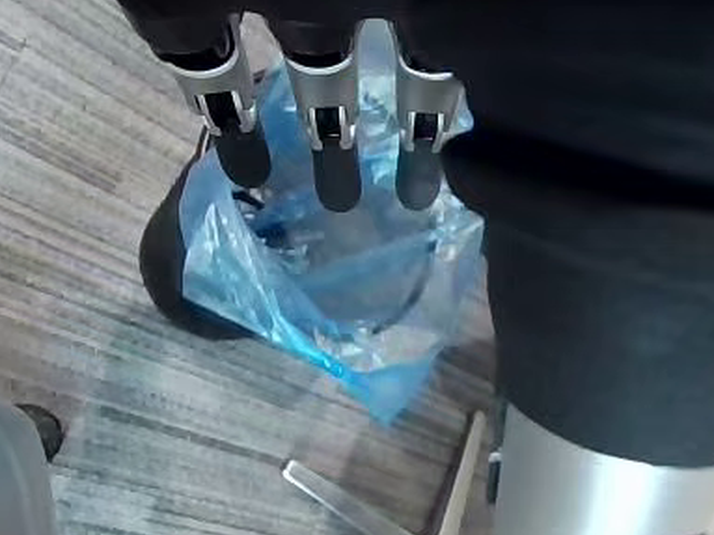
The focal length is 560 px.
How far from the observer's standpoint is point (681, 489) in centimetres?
6.1

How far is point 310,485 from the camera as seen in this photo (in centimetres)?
62.6

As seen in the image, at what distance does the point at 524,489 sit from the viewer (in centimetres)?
6.7

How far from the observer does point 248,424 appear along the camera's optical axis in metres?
0.61

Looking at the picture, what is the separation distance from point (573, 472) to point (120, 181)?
1.925 ft

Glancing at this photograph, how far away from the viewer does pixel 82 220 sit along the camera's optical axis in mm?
563

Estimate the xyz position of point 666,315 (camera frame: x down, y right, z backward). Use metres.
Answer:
(0.005, 0.031, -0.052)

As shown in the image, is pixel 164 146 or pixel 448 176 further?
pixel 164 146

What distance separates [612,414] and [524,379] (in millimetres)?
10

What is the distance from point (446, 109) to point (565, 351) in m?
0.09

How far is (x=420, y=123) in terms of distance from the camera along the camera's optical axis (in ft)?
0.46

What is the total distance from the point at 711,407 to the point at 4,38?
0.64 m

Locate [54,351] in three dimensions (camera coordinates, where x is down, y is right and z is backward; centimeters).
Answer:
(7.4, -25.8, -53.8)

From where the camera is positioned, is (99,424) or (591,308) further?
(99,424)

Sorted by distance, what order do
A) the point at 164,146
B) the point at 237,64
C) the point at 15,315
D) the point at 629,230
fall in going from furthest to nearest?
the point at 164,146
the point at 15,315
the point at 237,64
the point at 629,230

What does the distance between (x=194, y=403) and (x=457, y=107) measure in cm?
51.4

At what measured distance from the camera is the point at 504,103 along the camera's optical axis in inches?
2.41

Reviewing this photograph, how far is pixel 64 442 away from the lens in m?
0.53

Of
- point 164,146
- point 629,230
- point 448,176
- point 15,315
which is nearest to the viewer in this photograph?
point 629,230

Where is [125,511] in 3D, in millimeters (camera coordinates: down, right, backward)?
(220, -204, -543)

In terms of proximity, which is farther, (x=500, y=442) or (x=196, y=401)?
(x=196, y=401)

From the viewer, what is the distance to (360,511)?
0.63m
